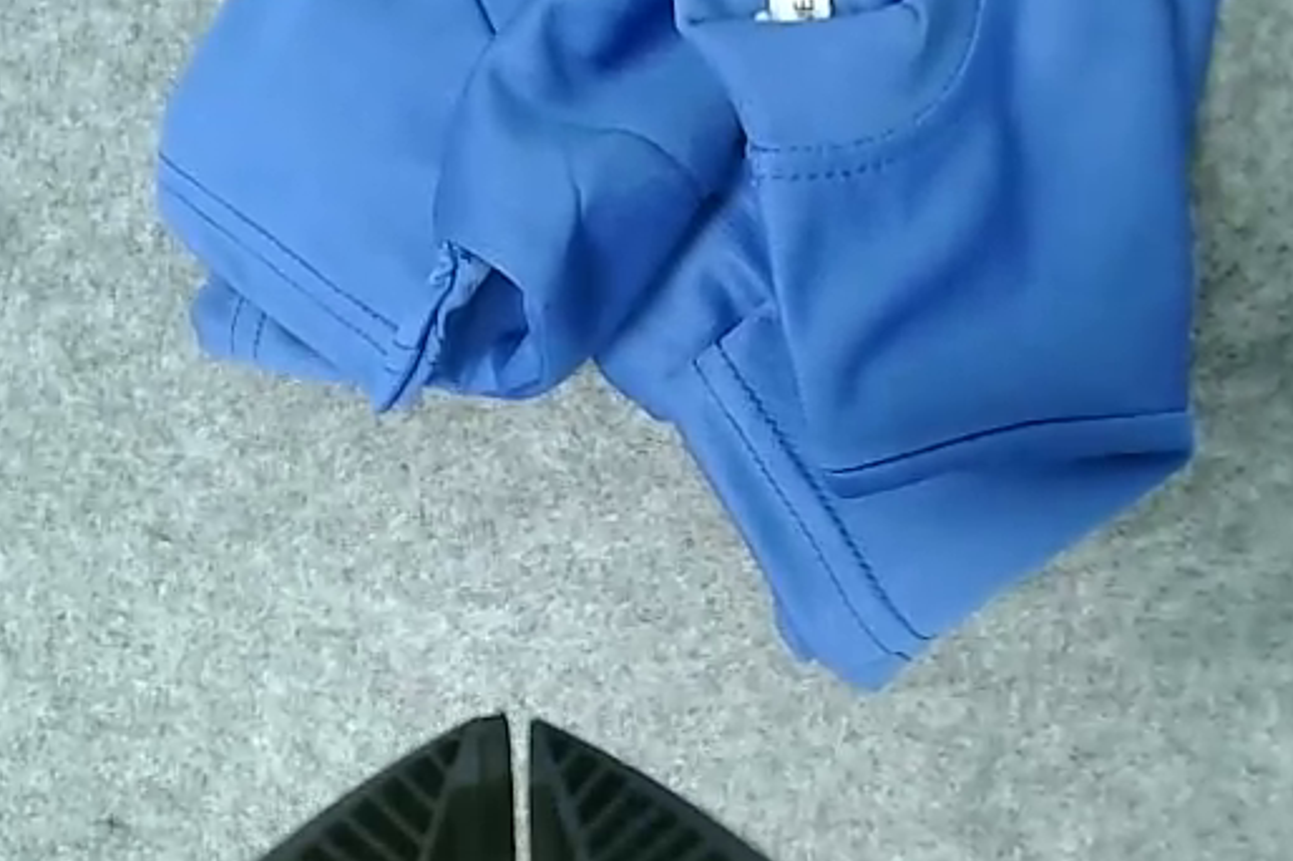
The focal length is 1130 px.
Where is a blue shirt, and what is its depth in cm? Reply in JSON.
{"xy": [783, 275], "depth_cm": 18.9}
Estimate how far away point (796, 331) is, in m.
0.190
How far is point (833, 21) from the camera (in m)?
0.182
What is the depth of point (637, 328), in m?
0.239
